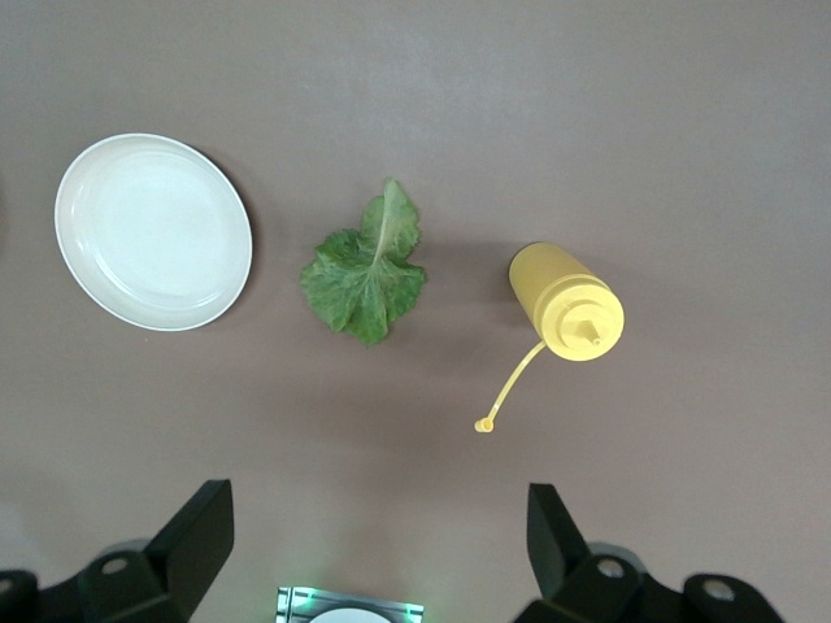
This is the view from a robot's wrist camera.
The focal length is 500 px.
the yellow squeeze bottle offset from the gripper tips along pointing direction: 0.20 m
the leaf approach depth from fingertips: 0.36 m
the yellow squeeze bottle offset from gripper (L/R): right by 0.13 m
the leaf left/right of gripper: left
